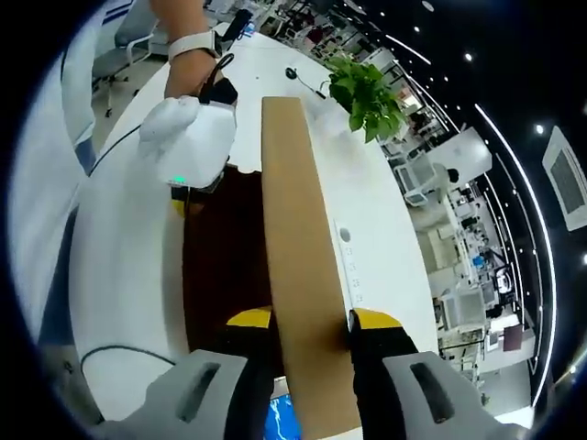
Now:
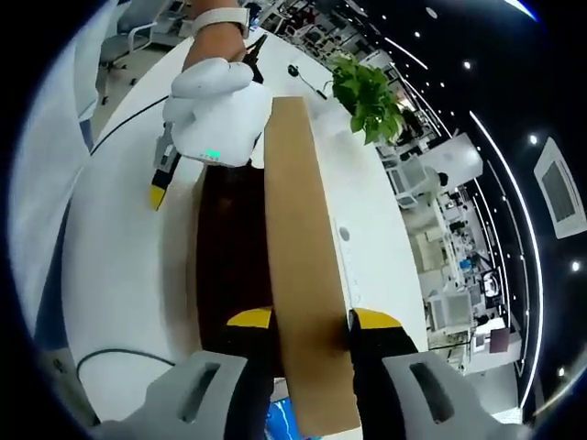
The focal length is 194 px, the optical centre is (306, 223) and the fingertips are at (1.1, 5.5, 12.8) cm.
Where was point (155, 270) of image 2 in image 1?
[158, 273]
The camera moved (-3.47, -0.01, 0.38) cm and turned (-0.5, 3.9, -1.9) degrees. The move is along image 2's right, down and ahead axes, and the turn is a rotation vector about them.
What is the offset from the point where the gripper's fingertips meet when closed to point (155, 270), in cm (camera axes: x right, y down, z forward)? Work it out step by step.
In image 1: (158, 273)
Lens distortion: too large to triangulate
Depth by eye: about 19.3 cm
Right of the camera: about -20.0 cm
Down from the camera: about 6.3 cm
Offset = (right, down, depth) - fingertips = (-20.0, 6.3, 19.3) - (1.1, 5.5, 12.8) = (-21.1, 0.8, 6.5) cm
Between the fingers? no
